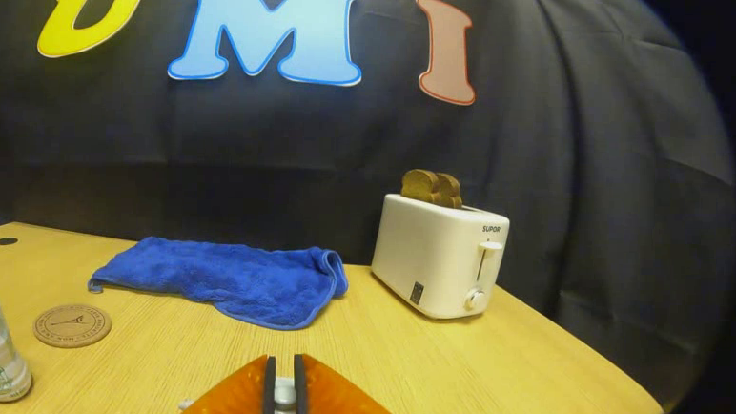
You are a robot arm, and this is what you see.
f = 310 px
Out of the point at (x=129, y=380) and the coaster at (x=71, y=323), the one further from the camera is the coaster at (x=71, y=323).
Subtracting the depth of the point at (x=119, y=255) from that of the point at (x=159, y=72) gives three inches.
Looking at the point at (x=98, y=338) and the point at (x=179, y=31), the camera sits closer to the point at (x=98, y=338).
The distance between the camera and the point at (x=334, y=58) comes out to twenty-one inches.
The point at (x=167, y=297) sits twelve inches from the camera.
